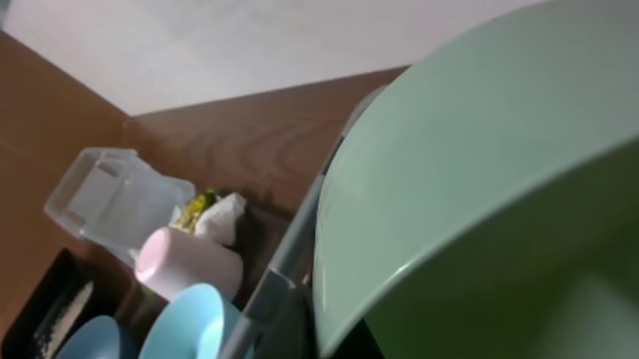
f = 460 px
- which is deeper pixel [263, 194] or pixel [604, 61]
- pixel [263, 194]
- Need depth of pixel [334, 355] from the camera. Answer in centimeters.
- 6.8 cm
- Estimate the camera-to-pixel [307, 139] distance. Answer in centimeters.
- 52.4 cm
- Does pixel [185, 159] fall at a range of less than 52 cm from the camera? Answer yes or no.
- no
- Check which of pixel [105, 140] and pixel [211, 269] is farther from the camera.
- pixel [105, 140]
